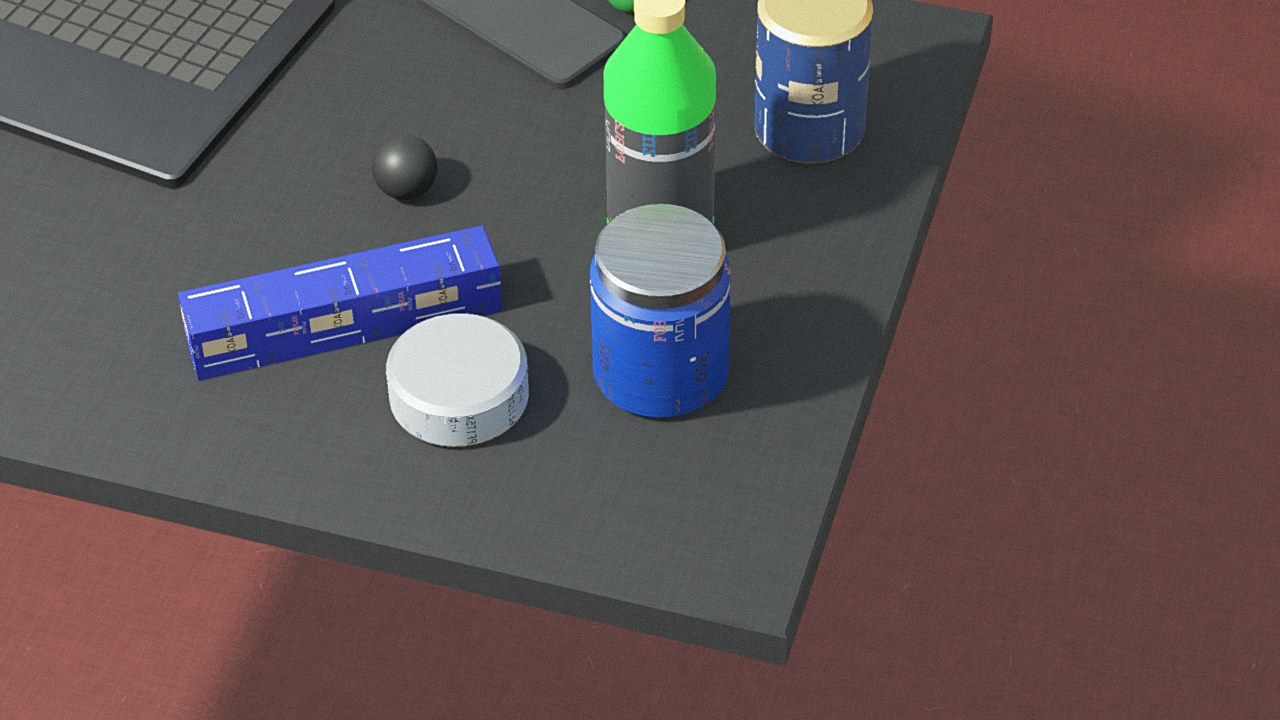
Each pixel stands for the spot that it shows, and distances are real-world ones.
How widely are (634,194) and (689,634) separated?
297 millimetres

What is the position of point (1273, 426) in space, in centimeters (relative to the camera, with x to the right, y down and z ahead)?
(66.5, 7.0, 297.8)

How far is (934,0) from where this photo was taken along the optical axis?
3453mm

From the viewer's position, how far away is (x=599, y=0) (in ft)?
6.543

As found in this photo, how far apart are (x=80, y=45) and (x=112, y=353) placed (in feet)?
0.930

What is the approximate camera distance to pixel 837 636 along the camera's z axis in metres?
2.795

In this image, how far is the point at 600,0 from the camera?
6.543 ft

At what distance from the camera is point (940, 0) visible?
345.3 cm

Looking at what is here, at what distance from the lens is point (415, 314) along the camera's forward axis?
1.766 m

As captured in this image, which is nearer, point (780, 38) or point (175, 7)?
point (780, 38)

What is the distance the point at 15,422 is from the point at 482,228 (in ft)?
1.019

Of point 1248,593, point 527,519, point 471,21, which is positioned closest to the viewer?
point 527,519

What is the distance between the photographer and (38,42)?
6.399 feet

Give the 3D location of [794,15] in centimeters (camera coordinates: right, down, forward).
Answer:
(9.9, -22.0, 181.2)

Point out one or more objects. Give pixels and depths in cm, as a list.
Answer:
- ball [404,166]: 182.7 cm
- jar [660,310]: 165.7 cm

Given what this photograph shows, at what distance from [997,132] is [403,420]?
1702mm

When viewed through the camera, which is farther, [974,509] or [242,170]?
[974,509]

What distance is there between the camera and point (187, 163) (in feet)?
6.125
